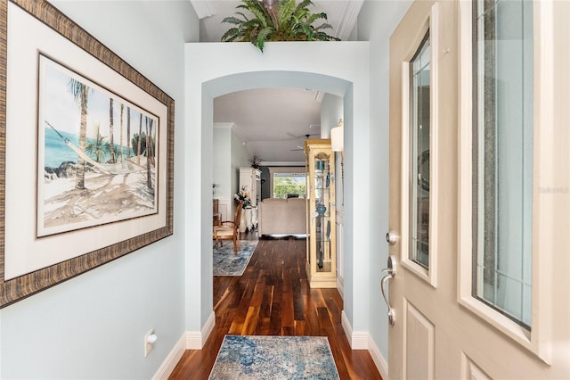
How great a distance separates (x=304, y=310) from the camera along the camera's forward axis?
2.82 m

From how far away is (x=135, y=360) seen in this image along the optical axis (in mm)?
1476

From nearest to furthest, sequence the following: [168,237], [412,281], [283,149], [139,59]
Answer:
[412,281] < [139,59] < [168,237] < [283,149]

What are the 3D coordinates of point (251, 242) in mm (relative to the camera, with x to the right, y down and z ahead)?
(-731, 1140, 6309)

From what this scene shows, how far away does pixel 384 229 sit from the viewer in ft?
5.91

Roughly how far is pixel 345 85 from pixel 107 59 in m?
1.62

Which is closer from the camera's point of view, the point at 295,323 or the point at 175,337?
the point at 175,337

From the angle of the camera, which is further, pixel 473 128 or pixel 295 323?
pixel 295 323

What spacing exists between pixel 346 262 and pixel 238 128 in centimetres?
563

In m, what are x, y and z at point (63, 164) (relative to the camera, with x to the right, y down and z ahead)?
(-0.74, -0.09, 0.97)

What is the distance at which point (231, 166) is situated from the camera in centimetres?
709

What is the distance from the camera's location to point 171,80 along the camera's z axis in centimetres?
190

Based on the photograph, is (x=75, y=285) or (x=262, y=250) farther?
(x=262, y=250)

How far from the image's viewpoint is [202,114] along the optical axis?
2.19 meters

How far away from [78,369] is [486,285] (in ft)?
4.62

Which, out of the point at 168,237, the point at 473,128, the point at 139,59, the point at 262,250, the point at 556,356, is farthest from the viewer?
the point at 262,250

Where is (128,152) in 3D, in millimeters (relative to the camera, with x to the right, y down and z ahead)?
(-729, -176, 1344)

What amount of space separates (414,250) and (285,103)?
4.48m

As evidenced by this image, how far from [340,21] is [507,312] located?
2.59 meters

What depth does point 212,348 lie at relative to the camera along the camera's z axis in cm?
216

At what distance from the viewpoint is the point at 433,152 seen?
894 millimetres

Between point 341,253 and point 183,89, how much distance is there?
7.46ft

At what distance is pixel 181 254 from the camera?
6.82 ft
